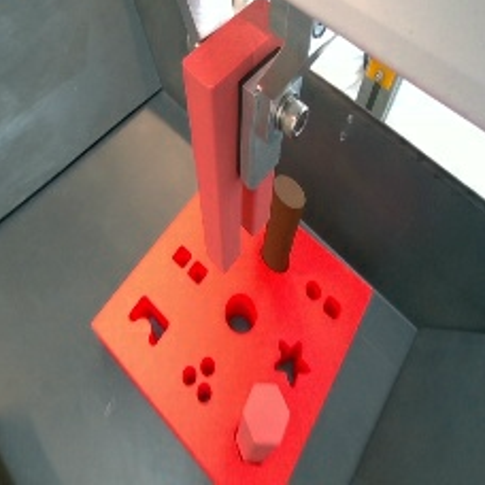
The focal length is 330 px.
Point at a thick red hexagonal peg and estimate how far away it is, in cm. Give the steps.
Pixel: (262, 435)
Edges: (240, 417), (285, 429)
Size in pixels = sqrt((285 - 240)**2 + (429 - 417)**2) = 47 px
Real size ~ 3.2 cm
Depth = focal length * real size / size in pixels = 330 * 3.2 / 47 = 22.5 cm
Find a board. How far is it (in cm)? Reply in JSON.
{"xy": [192, 324], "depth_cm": 36.5}
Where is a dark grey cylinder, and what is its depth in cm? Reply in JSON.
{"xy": [279, 228], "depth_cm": 33.9}
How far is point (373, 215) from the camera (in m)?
0.412
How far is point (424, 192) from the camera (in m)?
0.360
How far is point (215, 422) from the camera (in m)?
0.324
